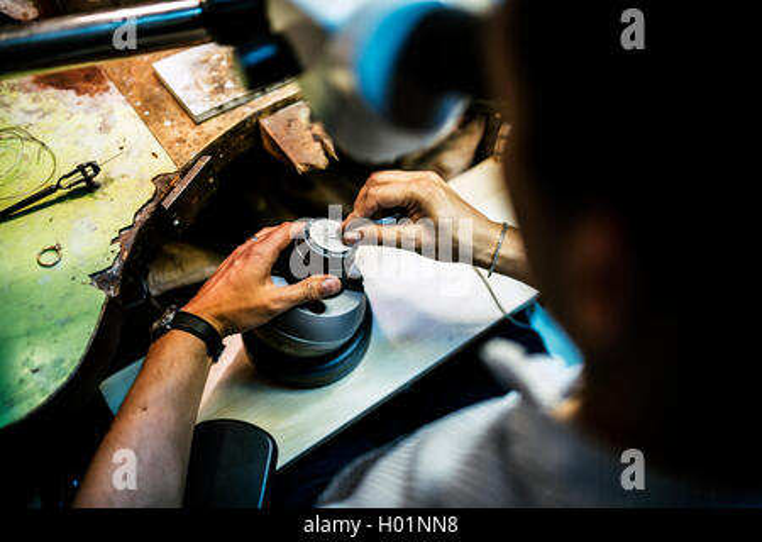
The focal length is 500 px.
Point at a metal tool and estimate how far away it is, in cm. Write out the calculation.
Pixel: (315, 322)
Endpoints: (300, 387), (336, 222)
Size in pixels = √((336 − 300)² + (387 − 222)²) = 169 px
True size ≈ 15.3 cm
Depth = focal length × true size ÷ size in pixels = 500 × 15.3 ÷ 169 = 45.3 cm
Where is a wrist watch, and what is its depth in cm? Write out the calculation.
Pixel: (188, 327)
Endpoints: (160, 317), (224, 346)
Size in pixels = √((224 − 160)² + (346 − 317)²) = 70 px
True size ≈ 6.2 cm
Depth = focal length × true size ÷ size in pixels = 500 × 6.2 ÷ 70 = 44.3 cm
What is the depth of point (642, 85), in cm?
20.2
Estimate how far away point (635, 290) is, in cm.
22.8
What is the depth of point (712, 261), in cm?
21.4
